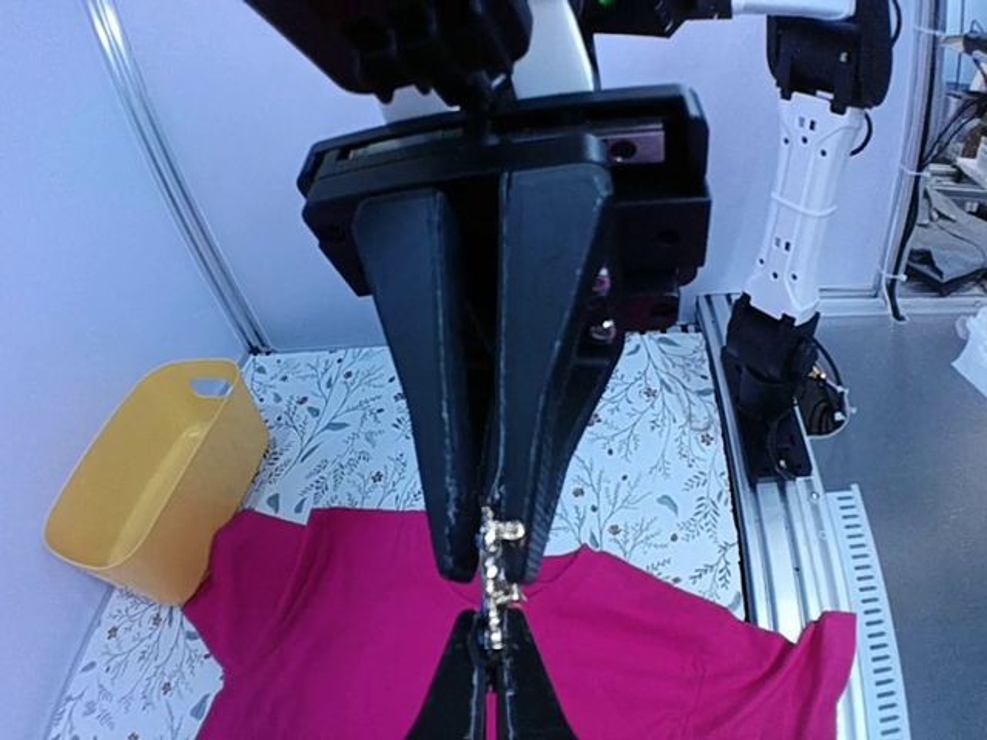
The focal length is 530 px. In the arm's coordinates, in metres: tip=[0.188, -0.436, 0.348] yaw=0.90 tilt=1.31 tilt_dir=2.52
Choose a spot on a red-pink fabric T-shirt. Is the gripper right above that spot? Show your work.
Red-pink fabric T-shirt: pixel (324, 617)
Going straight down, the gripper lands at: (491, 629)
Gap right in the picture: about -0.223 m
Gap up in the picture: about 0.144 m
Picture right, in the arm's axes = (cos(yaw), sin(yaw)) = (cos(0.90), sin(0.90)) = (0.622, 0.783)
Picture up, in the arm's axes = (-sin(yaw), cos(yaw)) = (-0.783, 0.622)
Move = gap right * picture right + gap up * picture up = -0.223 * (0.622, 0.783) + 0.144 * (-0.783, 0.622) = (-0.251, -0.085) m
Target = tip + move = (0.188, -0.436) + (-0.251, -0.085) = (-0.063, -0.521) m
Length of the move = sqrt((-0.251)^2 + (-0.085)^2) = 0.265 m
Lined up (within 0.02 m)? 0.265 >= 0.02, so no
